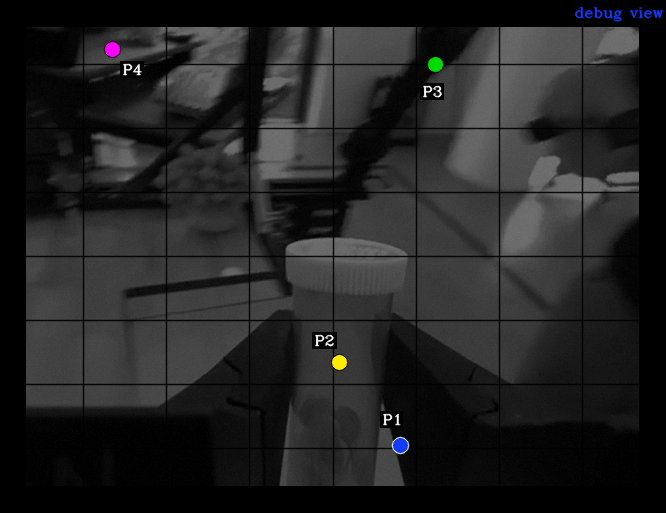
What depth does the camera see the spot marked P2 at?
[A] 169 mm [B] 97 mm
[B]
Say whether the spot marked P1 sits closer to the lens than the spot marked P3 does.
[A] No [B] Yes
[B]
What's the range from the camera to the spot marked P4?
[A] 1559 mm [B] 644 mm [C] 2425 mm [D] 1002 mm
[D]
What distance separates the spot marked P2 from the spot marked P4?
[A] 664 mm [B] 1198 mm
[B]
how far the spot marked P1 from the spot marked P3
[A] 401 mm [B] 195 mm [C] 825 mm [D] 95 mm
[C]
